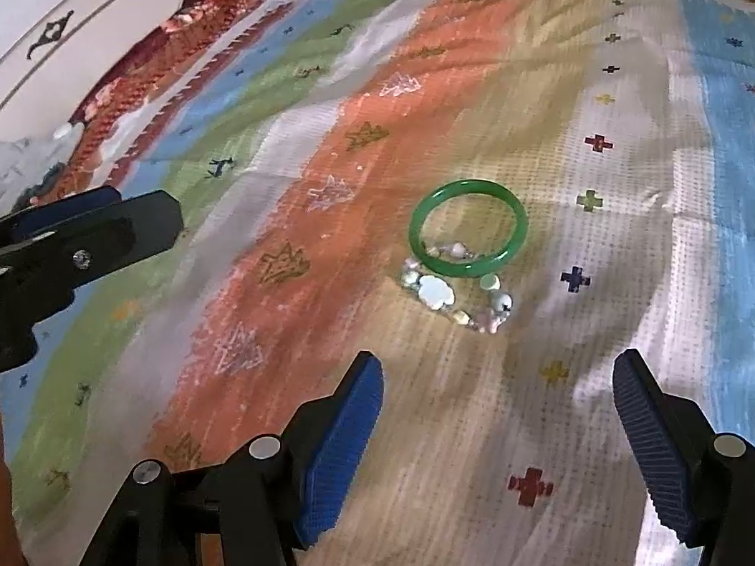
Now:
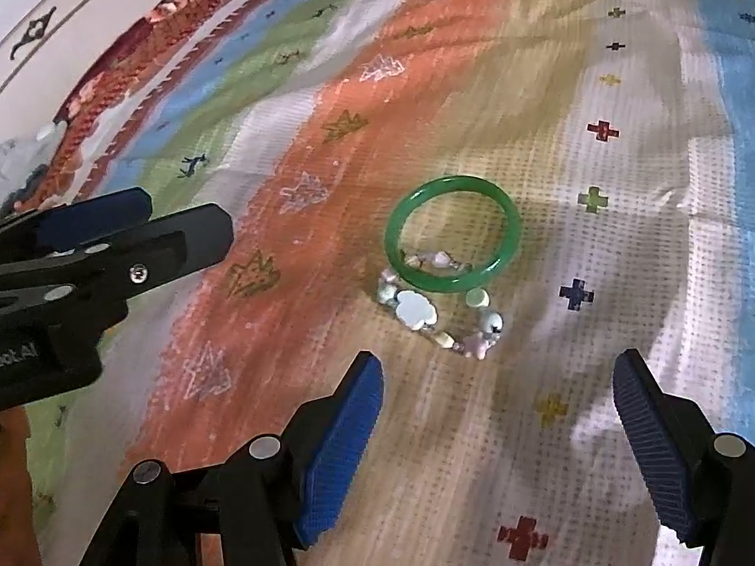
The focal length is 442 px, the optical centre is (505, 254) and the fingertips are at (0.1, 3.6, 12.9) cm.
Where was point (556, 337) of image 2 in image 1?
[558, 314]
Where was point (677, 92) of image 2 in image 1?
[665, 109]
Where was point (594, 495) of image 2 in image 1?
[593, 446]
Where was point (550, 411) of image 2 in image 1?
[554, 375]
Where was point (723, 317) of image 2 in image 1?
[702, 299]
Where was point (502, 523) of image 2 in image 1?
[512, 473]
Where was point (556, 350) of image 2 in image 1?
[559, 325]
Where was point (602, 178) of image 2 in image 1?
[597, 182]
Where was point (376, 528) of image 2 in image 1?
[398, 480]
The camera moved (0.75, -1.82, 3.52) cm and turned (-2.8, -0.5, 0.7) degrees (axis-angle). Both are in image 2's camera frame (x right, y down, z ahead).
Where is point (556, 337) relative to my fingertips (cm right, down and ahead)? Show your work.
Same point in image 1: (558, 314)
Lens distortion: small
With the camera's turn undone = (558, 314) rotated by (2.8, 0.5, -0.7) degrees = (562, 292)
Parallax in y = 292 - 337 = -45 px
Pixels from centre = 292 - 254 = 38 px
Depth = (focal length * move down - pixels from centre * move ahead) / parallax = (442 * (-1.82) - 38 * 3.52) / (-45) = (-804.44 - 133.76) / (-45) = -938.2 / (-45) = 20.8 cm
Right of the camera = (x - centre x) * depth / focal length = (556 - 505) * 20.8 / 442 = 2.4 cm
Down from the camera = (y - centre y) * depth / focal length = (337 - 254) * 20.8 / 442 = 3.9 cm
Offset = (right, down, depth) - fingertips = (2.4, 3.9, 20.8) - (0.1, 3.6, 12.9) = (2.3, 0.3, 7.9) cm
Between the fingers? no
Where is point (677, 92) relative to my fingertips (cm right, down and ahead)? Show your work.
Same point in image 1: (665, 109)
Lens distortion: too large to triangulate
Depth by eye ≈ 28.1 cm
Right of the camera ≈ 12.3 cm
Down from the camera ≈ -11.5 cm
Offset = (right, down, depth) - fingertips = (12.3, -11.5, 28.1) - (0.1, 3.6, 12.9) = (12.2, -15.1, 15.2) cm
Between the fingers? no
